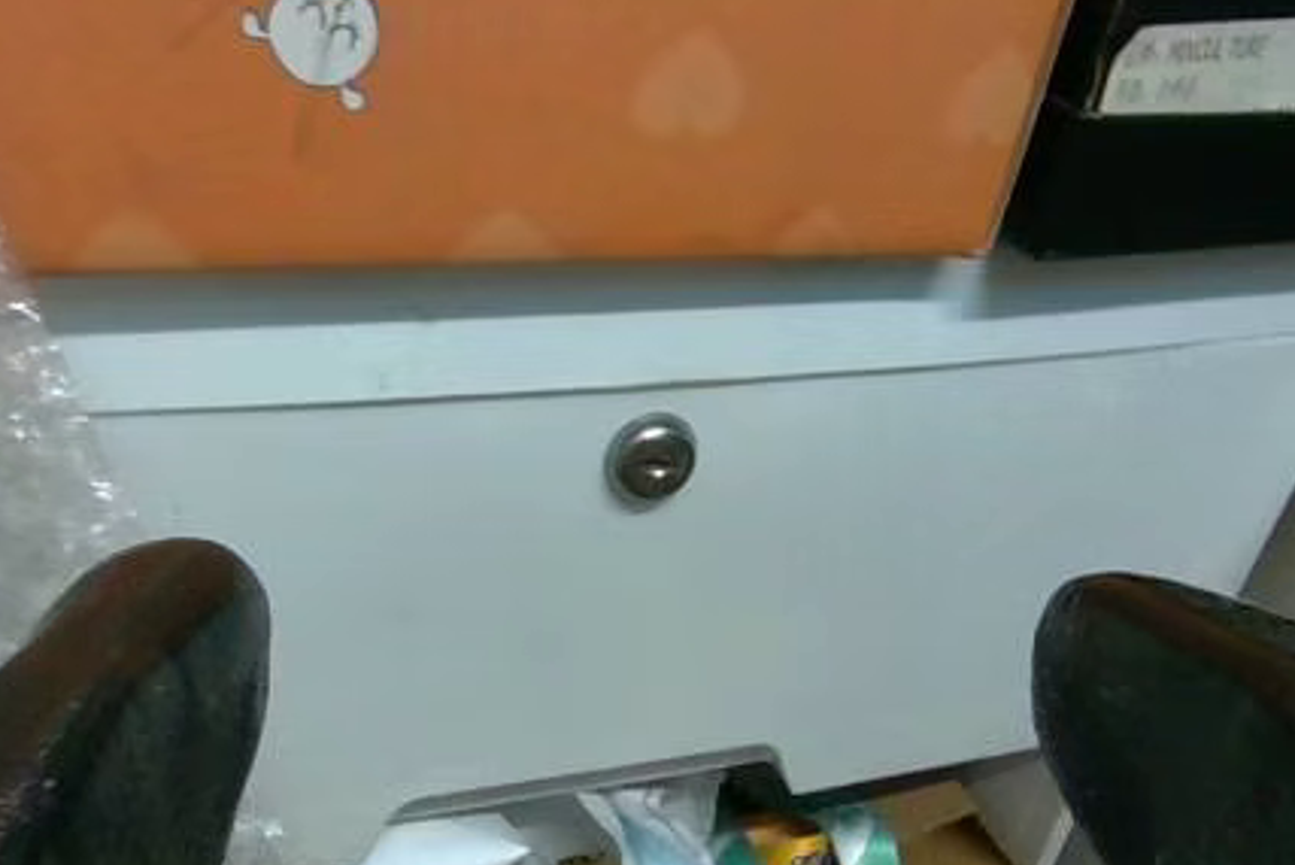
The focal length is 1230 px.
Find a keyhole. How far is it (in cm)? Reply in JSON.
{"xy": [656, 456], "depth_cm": 28.9}
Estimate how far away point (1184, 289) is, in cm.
31.0
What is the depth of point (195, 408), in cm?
23.5
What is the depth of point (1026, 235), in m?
0.271
